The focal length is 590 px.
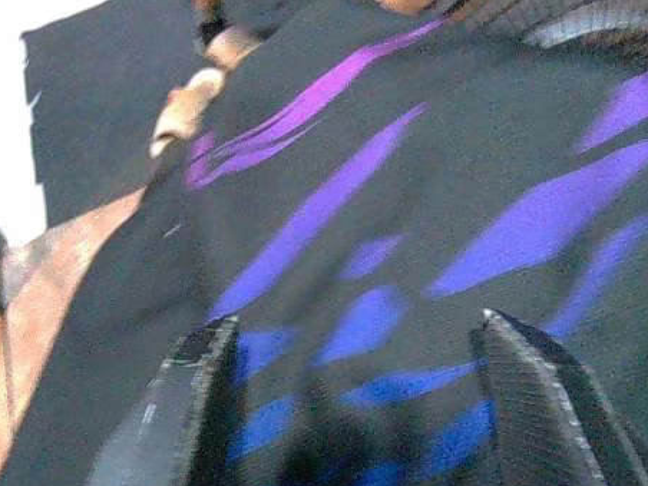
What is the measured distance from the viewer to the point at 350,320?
0.399 ft

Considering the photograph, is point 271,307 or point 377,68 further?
point 377,68

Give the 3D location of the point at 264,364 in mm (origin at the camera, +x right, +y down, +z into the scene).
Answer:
(-13, 26, 124)

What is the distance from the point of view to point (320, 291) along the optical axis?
0.426ft

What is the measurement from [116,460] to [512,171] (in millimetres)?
94

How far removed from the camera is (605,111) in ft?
0.408

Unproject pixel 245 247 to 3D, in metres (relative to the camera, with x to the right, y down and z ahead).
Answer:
(-0.021, 0.001, 0.156)

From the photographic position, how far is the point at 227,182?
0.178m

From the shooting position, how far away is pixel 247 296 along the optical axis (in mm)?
144

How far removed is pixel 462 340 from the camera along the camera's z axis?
114 millimetres

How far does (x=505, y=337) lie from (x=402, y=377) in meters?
0.025

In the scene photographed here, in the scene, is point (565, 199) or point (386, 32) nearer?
point (565, 199)

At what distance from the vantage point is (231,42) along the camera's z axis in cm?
121.8

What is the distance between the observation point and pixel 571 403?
7.8 centimetres

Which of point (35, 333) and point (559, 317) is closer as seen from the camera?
point (559, 317)

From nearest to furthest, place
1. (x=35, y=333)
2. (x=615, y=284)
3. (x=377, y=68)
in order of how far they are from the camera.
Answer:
(x=615, y=284) < (x=377, y=68) < (x=35, y=333)

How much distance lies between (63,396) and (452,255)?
0.146 metres

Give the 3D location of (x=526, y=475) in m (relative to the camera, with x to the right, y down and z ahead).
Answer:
(0.029, 0.033, 0.084)

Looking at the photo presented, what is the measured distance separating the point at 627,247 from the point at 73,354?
0.588 feet

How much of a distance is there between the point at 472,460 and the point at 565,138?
68 mm

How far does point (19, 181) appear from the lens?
3.919 ft

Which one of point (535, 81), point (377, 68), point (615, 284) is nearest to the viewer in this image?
point (615, 284)
